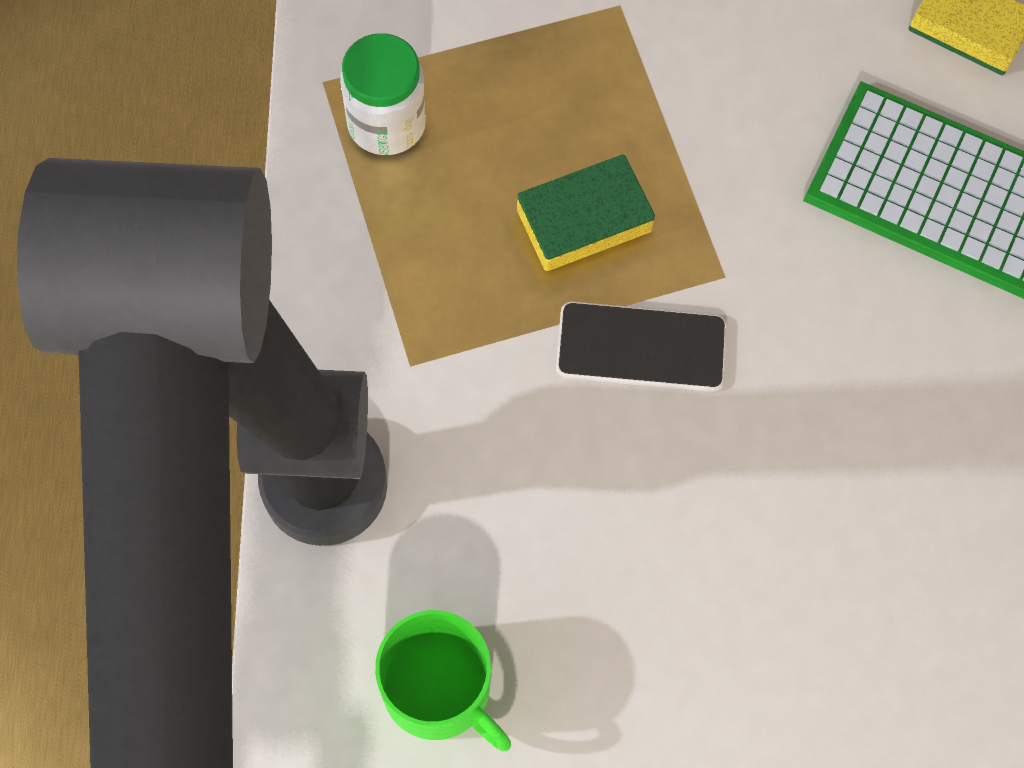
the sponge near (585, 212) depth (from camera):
1.36 m
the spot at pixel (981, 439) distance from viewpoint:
1.33 m
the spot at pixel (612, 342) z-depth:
1.34 m
